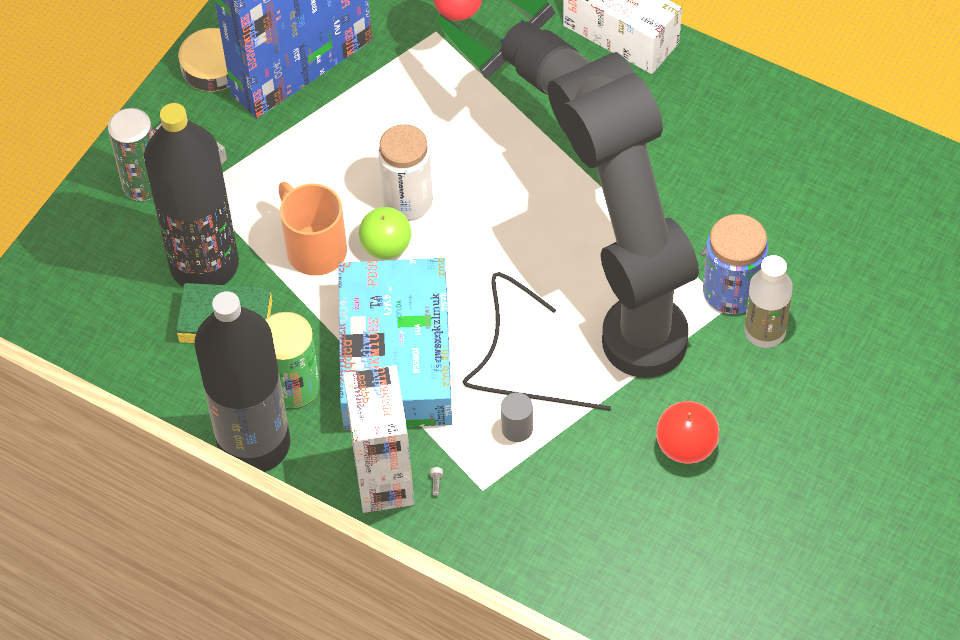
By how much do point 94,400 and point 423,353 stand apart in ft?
1.48

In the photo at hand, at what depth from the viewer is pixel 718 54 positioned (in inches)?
131.17

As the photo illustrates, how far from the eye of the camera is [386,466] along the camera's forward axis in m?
2.89

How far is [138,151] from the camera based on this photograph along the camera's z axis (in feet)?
10.29

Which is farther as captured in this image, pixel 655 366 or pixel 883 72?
pixel 883 72

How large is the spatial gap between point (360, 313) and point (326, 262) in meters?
0.12

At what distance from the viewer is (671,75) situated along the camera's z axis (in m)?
3.31

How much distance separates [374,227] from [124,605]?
0.59m

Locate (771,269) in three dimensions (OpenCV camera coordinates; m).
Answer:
(0.344, -0.060, 2.978)

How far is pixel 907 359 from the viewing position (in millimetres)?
3074

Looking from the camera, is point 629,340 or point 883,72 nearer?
point 629,340

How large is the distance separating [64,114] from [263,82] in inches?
40.33

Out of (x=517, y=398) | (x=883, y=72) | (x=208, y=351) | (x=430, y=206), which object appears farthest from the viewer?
(x=883, y=72)

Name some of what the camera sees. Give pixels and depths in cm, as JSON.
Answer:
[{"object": "bottle", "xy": [191, 200], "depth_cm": 298.5}]

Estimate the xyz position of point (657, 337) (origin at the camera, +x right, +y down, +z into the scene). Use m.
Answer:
(0.214, 0.021, 3.033)

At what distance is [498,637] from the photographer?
2644 millimetres

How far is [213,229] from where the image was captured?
3.05 metres

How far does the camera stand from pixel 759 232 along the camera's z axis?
3.03 meters
